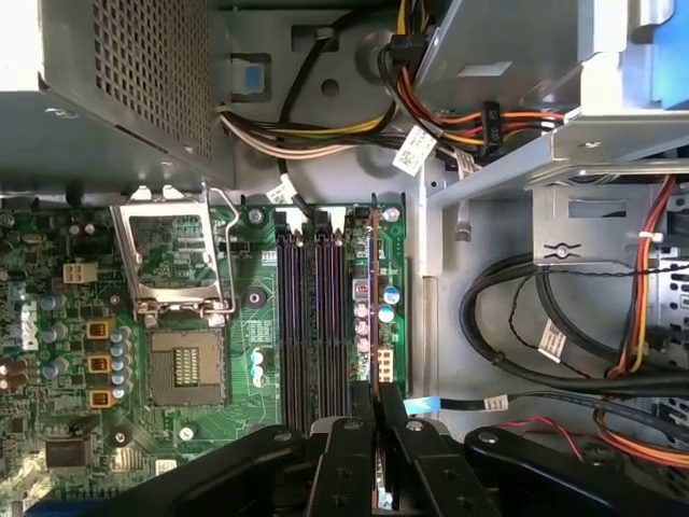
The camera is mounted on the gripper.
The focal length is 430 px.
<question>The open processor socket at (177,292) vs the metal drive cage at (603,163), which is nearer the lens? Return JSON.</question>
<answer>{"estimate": "metal drive cage"}</answer>
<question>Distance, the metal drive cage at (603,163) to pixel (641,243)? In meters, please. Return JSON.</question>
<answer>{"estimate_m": 0.076}</answer>
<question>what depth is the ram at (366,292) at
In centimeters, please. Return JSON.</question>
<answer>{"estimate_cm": 22.1}</answer>
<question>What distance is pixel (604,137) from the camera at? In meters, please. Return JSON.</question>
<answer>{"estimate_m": 0.097}</answer>
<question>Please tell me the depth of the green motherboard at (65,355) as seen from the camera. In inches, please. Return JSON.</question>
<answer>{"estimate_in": 9.0}</answer>
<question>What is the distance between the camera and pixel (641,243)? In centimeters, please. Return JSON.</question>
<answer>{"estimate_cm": 18.2}</answer>
